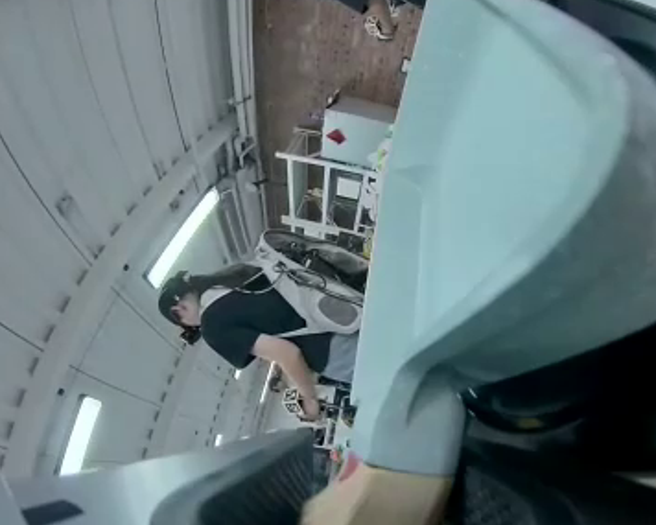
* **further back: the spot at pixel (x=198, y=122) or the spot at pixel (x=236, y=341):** spot at pixel (x=198, y=122)
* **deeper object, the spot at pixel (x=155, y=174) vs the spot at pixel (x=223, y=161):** spot at pixel (x=223, y=161)
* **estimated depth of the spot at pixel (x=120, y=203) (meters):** 2.18
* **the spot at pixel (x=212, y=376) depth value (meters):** 4.41
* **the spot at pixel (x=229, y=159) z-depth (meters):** 3.53
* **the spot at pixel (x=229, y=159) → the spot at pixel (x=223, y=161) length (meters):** 0.10
